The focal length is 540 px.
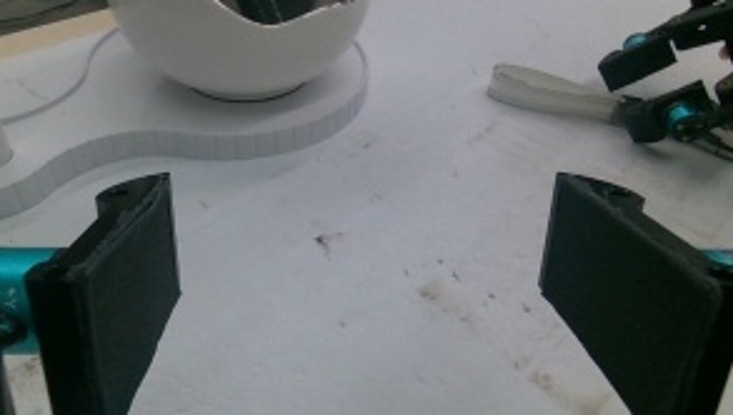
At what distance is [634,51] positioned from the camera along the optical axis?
33.8 centimetres

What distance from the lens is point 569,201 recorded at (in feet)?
0.35

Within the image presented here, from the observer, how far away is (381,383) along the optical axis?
191 mm

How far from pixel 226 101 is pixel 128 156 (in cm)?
5.9

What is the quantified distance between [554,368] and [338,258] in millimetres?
92

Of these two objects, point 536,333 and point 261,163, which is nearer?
point 536,333

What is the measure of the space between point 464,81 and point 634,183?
0.12 m

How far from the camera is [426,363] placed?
19.9cm

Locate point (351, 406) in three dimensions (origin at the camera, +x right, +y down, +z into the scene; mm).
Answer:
(-5, 67, 183)

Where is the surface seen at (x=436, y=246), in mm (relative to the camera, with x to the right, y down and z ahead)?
(30, 17, 244)

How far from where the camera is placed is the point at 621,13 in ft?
1.57

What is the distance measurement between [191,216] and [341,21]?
11.6 centimetres

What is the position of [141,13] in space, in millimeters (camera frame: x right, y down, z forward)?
(-103, -89, 237)

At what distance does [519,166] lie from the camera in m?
0.30

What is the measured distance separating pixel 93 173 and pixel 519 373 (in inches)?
8.19

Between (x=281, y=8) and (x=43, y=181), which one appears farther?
(x=281, y=8)

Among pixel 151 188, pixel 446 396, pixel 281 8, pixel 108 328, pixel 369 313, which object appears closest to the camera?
pixel 108 328

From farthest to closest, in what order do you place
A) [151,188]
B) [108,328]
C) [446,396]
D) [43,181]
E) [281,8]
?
1. [281,8]
2. [43,181]
3. [446,396]
4. [151,188]
5. [108,328]

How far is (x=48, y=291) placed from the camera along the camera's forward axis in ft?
0.22

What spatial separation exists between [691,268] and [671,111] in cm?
26.0

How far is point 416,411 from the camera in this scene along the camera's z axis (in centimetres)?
18.5

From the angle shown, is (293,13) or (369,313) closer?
(369,313)

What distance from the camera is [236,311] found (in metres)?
0.20
